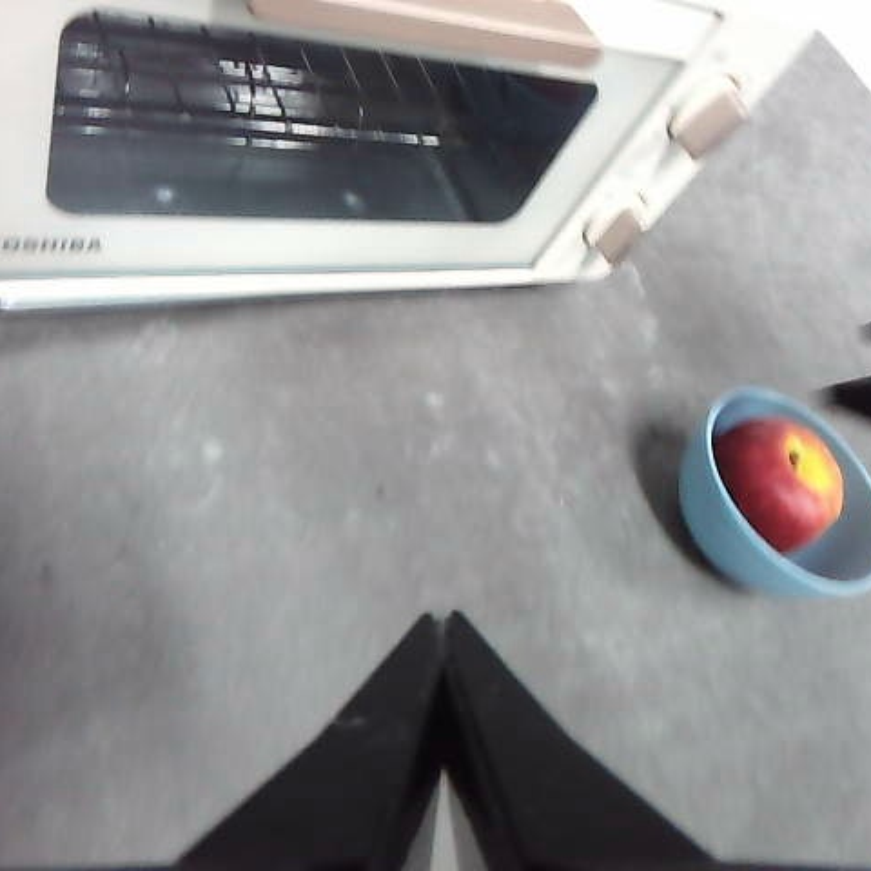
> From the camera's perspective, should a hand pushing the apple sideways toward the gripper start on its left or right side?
right
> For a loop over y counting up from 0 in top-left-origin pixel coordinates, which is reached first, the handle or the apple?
the handle
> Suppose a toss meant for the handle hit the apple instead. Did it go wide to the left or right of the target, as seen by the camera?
right
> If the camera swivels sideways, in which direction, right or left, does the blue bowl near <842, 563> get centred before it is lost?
right
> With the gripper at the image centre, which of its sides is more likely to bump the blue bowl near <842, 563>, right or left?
right
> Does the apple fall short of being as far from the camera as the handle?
no
